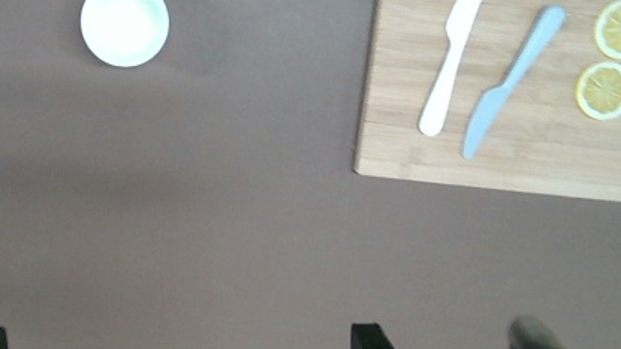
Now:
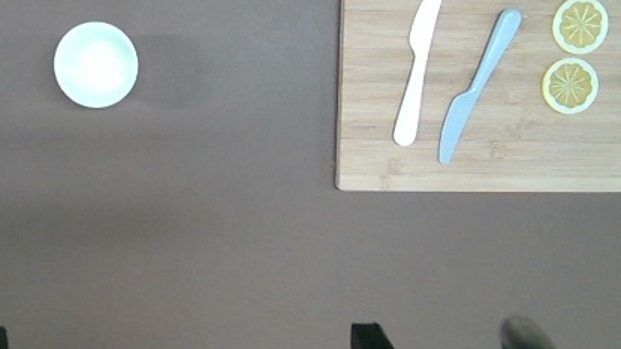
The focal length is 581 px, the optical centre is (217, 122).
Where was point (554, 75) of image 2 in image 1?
[590, 78]
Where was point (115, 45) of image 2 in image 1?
[146, 4]
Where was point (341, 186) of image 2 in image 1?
[360, 170]
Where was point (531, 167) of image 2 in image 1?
[555, 169]
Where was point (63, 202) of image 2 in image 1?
[75, 161]
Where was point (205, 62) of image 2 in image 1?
[235, 30]
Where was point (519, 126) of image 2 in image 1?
[548, 127]
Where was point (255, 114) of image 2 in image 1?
[280, 89]
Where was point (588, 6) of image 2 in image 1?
out of view
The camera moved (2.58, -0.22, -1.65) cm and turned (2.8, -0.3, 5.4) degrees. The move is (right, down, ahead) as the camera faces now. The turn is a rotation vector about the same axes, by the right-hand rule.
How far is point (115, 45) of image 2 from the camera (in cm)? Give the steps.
In image 1: (146, 4)
Lens distortion: small
Without the rotation = (146, 4) rotated by (-2.8, 0.3, -5.4) degrees = (140, 40)
Parallax in x = 140 - 115 = 25 px
Pixels from centre = 140 - 217 = -77 px
Depth = (focal length × move right - pixels from centre × move ahead) / parallax = (581 × 2.58 - (-77) × (-1.65)) / 25 = (1498.98 - 127.05) / 25 = 1371.93 / 25 = 54.9 cm
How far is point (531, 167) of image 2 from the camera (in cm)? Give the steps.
In image 1: (555, 169)
Lens distortion: small
Without the rotation = (555, 169) rotated by (-2.8, 0.3, -5.4) degrees = (565, 165)
Parallax in x = 565 - 531 = 34 px
Pixels from centre = 565 - 217 = 348 px
Depth = (focal length × move right - pixels from centre × move ahead) / parallax = (581 × 2.58 - 348 × (-1.65)) / 34 = (1498.98 - (-574.2)) / 34 = 2073.18 / 34 = 61.0 cm
